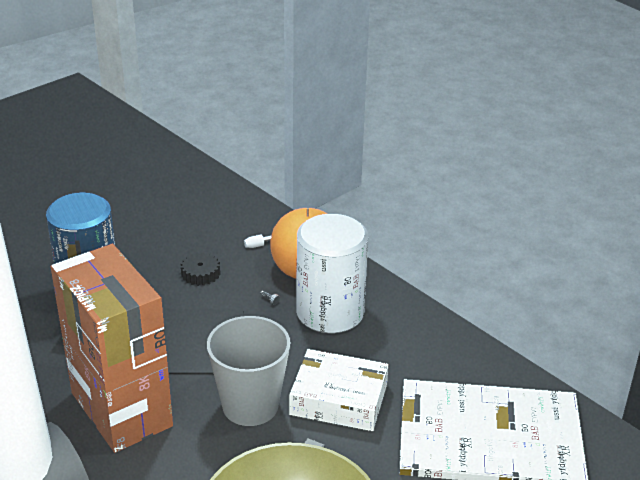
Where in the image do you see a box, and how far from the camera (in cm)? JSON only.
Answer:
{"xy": [114, 345], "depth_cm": 92.1}

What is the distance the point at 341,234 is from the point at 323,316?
9.1 cm

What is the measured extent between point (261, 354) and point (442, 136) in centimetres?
238.5

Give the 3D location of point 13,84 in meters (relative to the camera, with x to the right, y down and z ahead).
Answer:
(-1.035, -0.525, 3.575)

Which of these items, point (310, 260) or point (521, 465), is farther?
point (310, 260)

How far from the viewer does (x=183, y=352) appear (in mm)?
1100

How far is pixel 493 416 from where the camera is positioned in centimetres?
102.3

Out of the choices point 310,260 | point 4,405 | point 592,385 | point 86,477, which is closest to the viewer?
point 4,405

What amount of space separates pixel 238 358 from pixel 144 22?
3.149m

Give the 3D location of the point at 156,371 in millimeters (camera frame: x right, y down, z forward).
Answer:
(-149, 120, 967)

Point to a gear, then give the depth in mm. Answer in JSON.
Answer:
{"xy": [200, 269], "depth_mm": 1196}

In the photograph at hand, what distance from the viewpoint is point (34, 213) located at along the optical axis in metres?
1.304

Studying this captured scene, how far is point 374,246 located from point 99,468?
6.333 feet

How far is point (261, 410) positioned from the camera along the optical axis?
39.68 inches

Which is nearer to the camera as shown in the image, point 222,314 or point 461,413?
point 461,413

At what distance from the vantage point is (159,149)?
4.697ft

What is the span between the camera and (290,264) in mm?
1167

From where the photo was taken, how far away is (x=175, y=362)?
1088 mm

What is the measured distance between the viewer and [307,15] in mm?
2626
